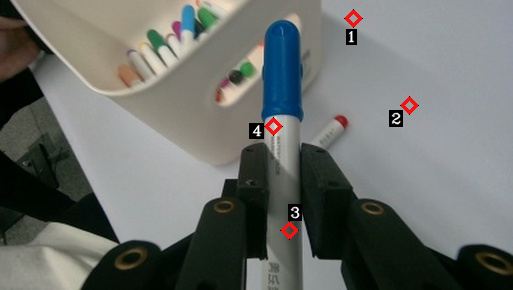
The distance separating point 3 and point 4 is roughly 1.5 inches.
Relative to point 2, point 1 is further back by 2.1 inches.
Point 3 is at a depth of 3.5 inches.
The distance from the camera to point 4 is 4.0 inches.
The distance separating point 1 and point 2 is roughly 4.8 inches.
